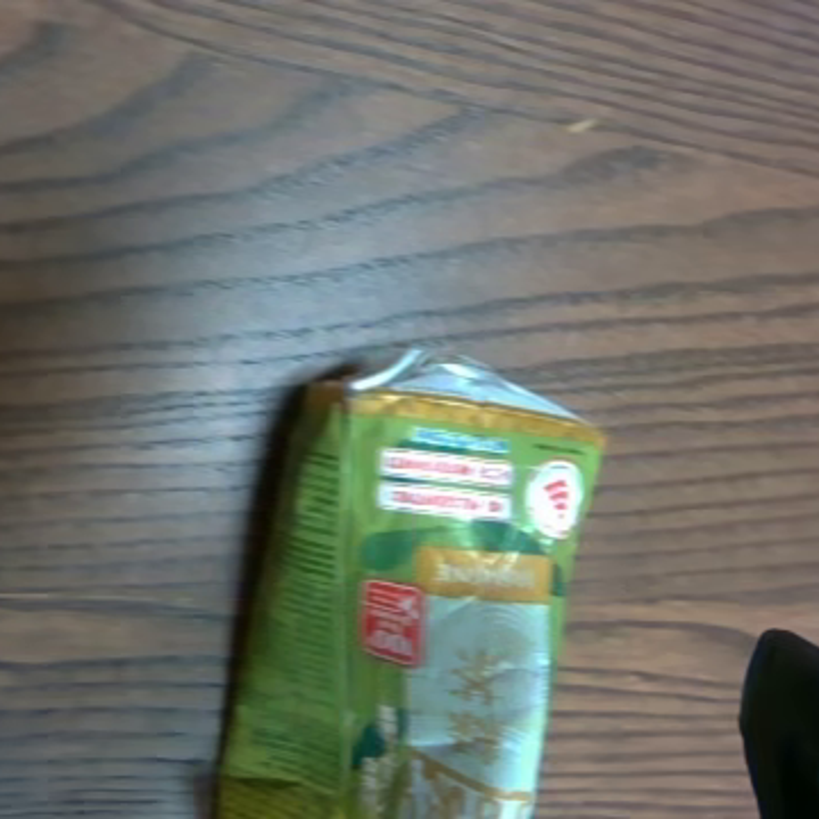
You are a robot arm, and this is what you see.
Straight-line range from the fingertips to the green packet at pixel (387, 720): 2.0 inches.
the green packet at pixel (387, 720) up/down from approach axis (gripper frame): 1.6 inches down.
